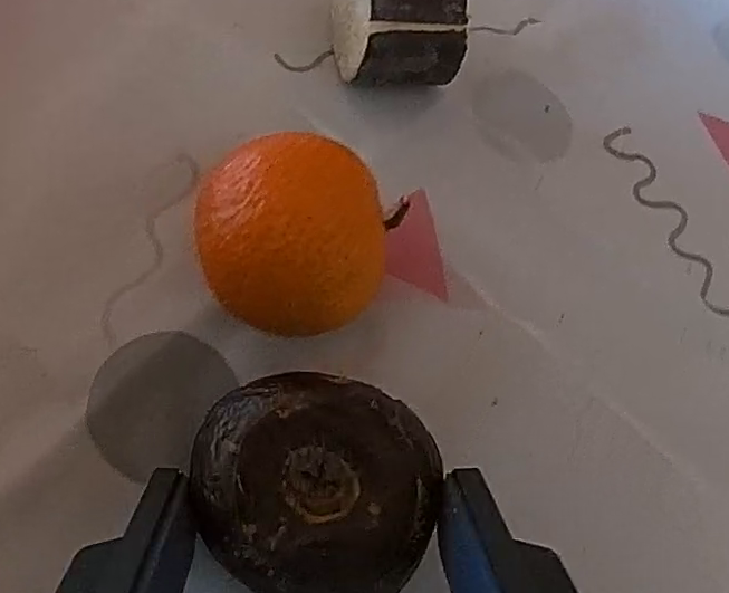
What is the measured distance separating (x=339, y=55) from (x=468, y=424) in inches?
3.80

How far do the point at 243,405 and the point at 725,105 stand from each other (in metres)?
0.187

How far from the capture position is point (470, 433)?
140 mm

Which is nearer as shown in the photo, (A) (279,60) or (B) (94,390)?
(B) (94,390)

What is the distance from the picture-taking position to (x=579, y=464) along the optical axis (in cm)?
14.2

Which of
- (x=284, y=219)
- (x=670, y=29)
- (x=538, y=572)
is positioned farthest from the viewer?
(x=670, y=29)

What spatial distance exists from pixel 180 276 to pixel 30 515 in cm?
5.8

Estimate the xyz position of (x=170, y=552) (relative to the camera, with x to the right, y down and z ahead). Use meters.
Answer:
(-0.028, 0.037, 0.092)

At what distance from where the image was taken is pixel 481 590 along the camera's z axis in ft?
0.285

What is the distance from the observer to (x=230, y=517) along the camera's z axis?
0.334 ft

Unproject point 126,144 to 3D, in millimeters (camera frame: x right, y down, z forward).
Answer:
(-55, -35, 150)

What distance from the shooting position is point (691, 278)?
16.9 centimetres

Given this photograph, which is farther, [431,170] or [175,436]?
[431,170]

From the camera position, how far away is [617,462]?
0.471ft

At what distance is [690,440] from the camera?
0.149 meters

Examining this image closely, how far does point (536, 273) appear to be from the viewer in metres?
0.159

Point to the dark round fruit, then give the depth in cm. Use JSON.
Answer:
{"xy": [316, 493], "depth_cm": 10.4}

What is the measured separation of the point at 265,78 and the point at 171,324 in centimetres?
6.9
